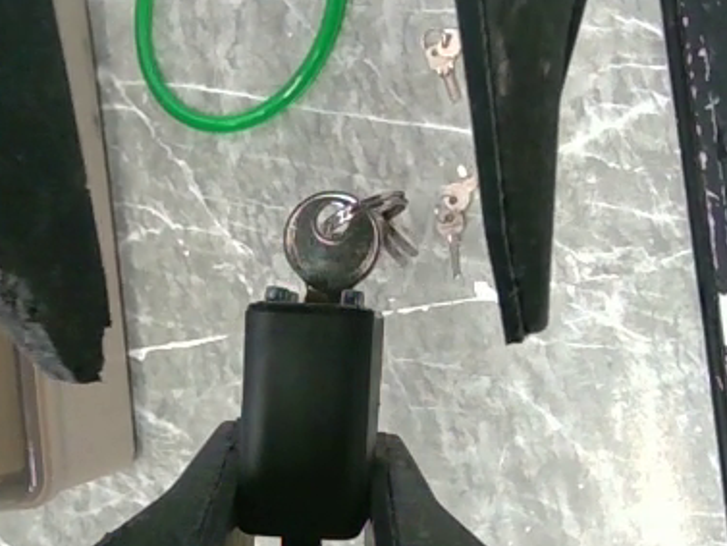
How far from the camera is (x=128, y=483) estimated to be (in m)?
0.66

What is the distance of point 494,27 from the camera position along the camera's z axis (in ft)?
0.25

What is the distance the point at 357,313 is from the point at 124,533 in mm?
39

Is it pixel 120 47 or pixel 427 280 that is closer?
pixel 427 280

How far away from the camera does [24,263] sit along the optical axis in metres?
0.10

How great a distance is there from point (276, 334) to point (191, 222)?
0.56 meters

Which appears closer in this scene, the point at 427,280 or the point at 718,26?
the point at 718,26

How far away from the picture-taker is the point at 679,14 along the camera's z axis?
505 mm

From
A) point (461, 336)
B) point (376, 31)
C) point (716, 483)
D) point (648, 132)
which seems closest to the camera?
point (716, 483)

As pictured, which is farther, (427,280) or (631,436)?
(427,280)

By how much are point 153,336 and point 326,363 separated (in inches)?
22.71

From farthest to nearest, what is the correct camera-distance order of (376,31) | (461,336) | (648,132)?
(376,31) → (461,336) → (648,132)

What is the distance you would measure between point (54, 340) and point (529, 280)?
0.197 feet

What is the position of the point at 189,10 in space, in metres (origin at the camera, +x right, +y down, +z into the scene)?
(-0.135, -0.202, 0.663)

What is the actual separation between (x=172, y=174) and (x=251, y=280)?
0.370 ft

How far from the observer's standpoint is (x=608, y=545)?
49.6 centimetres

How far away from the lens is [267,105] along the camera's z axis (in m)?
0.62

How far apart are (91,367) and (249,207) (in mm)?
518

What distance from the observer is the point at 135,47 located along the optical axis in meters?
0.69

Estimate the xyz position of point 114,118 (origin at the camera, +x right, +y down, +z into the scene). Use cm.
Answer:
(-20.3, -12.5, 69.0)

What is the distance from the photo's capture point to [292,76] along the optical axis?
0.62 m

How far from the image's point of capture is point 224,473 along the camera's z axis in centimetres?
11.2

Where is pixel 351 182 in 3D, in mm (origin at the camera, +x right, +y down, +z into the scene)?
(-8, -62, 591)
